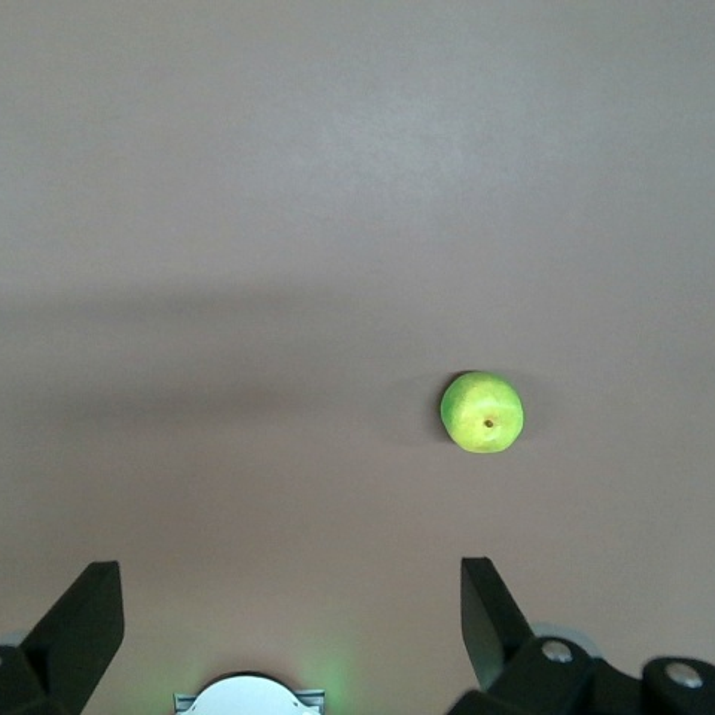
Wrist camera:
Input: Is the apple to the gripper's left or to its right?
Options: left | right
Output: right
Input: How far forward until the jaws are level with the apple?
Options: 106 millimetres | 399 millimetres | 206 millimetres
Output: 399 millimetres
